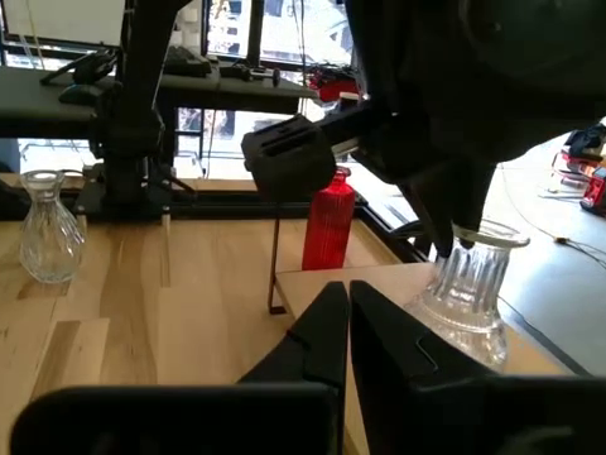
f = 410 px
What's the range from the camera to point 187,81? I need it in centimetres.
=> ~92.0 cm
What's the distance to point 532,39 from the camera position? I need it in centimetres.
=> ~12.4 cm
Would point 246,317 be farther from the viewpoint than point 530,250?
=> No
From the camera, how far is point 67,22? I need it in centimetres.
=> ~257.7 cm
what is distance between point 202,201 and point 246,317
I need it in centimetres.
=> ~27.5 cm
